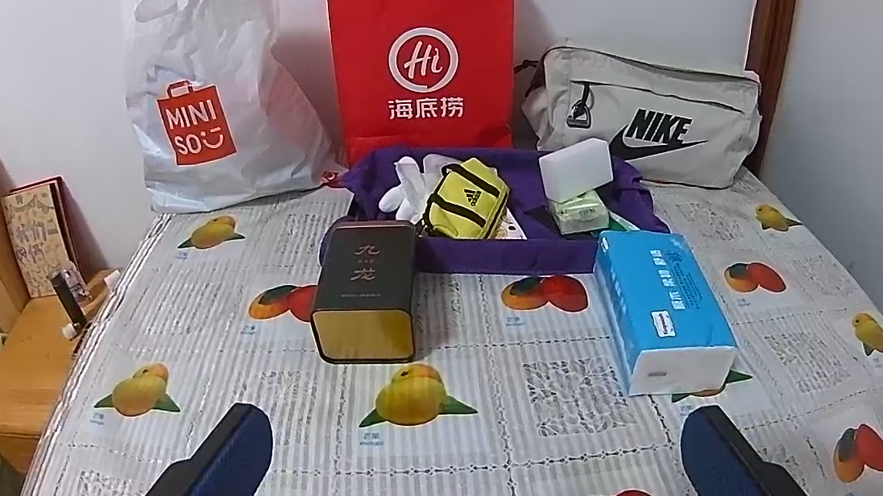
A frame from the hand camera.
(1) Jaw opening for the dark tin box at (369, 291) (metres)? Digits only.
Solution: 0.079
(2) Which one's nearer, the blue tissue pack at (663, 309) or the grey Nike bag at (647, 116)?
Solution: blue tissue pack
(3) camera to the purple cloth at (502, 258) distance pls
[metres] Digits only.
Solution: 0.488
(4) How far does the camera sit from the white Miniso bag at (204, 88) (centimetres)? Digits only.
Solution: 45.9
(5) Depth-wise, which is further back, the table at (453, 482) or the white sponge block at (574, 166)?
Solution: white sponge block
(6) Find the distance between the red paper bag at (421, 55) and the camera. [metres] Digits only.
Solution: 0.568
